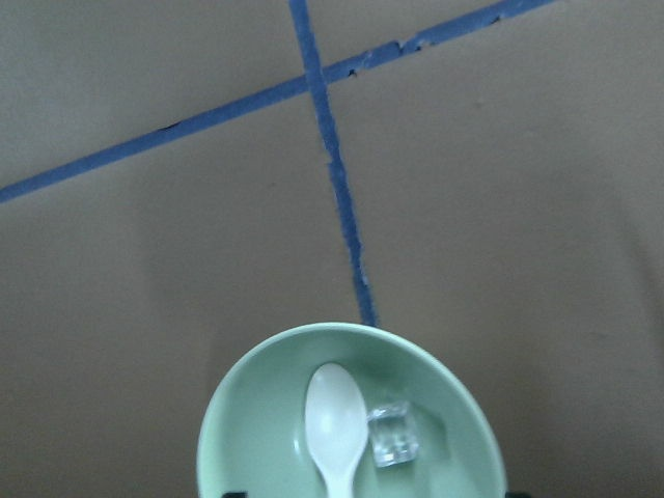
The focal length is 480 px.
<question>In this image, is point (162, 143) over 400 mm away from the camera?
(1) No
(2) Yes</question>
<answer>(1) No</answer>
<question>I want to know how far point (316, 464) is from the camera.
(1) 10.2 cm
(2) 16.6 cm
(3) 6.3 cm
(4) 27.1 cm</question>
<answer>(4) 27.1 cm</answer>
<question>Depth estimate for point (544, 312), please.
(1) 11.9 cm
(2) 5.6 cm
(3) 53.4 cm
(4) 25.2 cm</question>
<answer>(4) 25.2 cm</answer>
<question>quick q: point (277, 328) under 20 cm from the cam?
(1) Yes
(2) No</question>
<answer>(2) No</answer>
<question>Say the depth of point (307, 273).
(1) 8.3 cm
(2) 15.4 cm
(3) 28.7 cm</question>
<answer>(3) 28.7 cm</answer>
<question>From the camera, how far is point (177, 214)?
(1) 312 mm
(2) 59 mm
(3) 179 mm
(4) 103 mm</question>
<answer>(1) 312 mm</answer>
